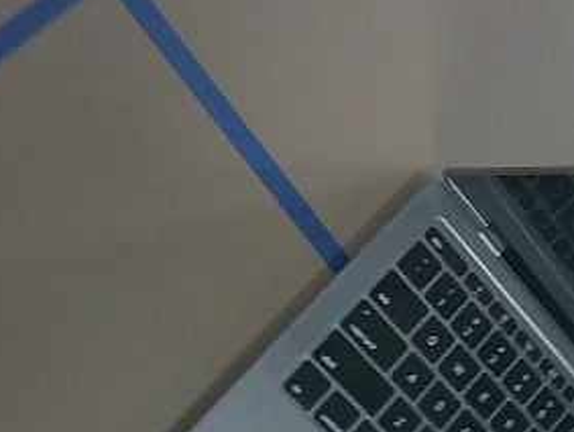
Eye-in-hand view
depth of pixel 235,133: 40.0 cm
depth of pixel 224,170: 39.8 cm
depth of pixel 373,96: 41.7 cm
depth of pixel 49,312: 37.6 cm
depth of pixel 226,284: 39.7 cm
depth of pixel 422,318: 41.8 cm
